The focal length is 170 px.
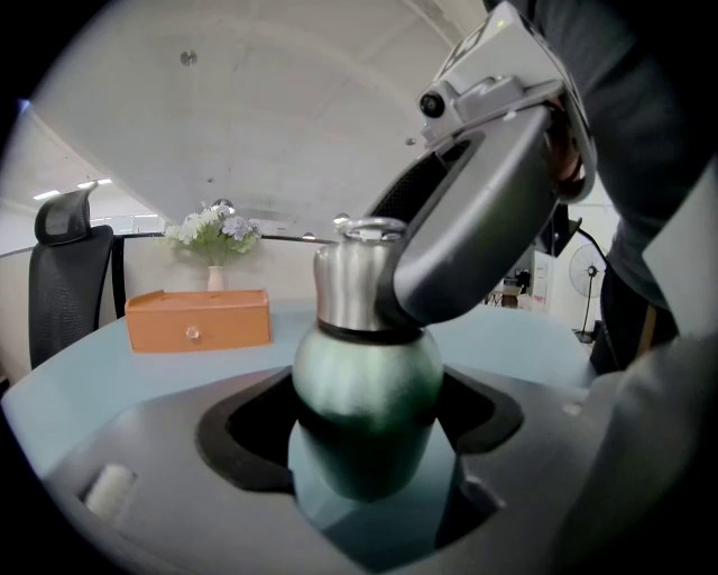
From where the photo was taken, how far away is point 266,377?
79mm

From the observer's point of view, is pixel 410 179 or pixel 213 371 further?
pixel 213 371

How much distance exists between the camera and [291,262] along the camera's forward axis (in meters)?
0.641

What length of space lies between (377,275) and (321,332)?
0.039 metres

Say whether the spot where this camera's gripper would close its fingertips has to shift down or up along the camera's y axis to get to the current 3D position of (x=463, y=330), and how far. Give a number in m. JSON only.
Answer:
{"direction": "down", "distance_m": 0.049}

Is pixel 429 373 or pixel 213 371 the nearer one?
pixel 429 373

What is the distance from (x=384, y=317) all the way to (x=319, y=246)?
27.32 inches

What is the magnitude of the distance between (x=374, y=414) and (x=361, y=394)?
0.011 meters

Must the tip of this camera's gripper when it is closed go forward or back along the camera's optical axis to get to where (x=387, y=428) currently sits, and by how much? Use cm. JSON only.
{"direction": "back", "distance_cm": 4.7}

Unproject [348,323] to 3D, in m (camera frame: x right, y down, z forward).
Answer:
(-0.005, 0.017, 0.072)

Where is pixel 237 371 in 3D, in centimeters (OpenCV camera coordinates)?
(-15.8, 10.9, 17.4)

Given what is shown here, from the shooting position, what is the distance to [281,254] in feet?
2.008

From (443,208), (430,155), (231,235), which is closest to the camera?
(443,208)

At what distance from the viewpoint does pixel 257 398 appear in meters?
0.058

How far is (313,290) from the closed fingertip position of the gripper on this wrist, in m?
0.637

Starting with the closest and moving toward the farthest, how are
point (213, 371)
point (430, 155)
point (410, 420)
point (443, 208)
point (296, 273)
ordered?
1. point (443, 208)
2. point (410, 420)
3. point (430, 155)
4. point (213, 371)
5. point (296, 273)

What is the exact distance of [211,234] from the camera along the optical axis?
1.259 feet

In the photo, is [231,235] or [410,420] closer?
[410,420]

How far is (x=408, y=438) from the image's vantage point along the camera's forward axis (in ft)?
0.223

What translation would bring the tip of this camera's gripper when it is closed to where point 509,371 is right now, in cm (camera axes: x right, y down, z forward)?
(19.9, 6.5, 6.5)

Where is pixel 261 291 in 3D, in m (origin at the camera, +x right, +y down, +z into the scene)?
(-0.226, 0.013, 0.355)

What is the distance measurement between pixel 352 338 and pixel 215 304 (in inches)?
10.56

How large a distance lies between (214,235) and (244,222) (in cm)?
9.9

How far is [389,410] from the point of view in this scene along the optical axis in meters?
0.062

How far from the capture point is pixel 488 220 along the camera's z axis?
3.2 cm

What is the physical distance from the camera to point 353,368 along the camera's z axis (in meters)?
0.066

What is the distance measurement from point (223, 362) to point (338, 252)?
0.247 metres
